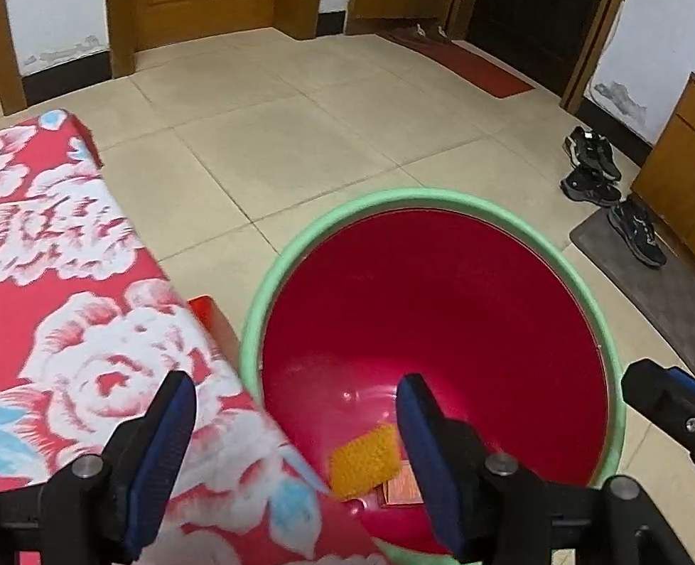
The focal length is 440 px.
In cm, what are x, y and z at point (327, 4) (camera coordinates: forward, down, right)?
(178.1, -131.9, -6.2)

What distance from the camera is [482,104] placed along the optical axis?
1.703 m

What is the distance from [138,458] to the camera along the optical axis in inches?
3.00

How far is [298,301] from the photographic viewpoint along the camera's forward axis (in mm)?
294

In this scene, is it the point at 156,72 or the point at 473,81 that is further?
the point at 473,81

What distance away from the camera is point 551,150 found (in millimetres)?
1568

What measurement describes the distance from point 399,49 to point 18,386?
7.212 ft

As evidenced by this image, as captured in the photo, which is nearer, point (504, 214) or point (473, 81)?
point (504, 214)

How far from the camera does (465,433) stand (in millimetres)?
93

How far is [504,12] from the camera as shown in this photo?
6.686ft

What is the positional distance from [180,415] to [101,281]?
0.124m

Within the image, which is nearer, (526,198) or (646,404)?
(646,404)

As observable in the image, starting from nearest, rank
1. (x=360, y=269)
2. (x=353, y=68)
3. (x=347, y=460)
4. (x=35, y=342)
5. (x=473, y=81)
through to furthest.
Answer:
(x=35, y=342) < (x=360, y=269) < (x=347, y=460) < (x=353, y=68) < (x=473, y=81)

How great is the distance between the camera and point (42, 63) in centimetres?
112.3

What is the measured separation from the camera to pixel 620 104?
1.691m

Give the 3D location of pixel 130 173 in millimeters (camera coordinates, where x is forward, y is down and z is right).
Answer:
(1045, -292, -579)

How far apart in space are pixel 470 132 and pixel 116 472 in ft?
5.341

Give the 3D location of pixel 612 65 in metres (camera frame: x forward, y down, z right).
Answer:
(1.625, -1.008, 1.306)

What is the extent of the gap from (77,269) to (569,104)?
2.335m

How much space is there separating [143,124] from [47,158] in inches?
44.27

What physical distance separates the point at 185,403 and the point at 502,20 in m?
2.670

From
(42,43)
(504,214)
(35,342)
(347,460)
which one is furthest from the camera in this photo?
(42,43)

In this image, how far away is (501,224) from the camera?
29.8cm
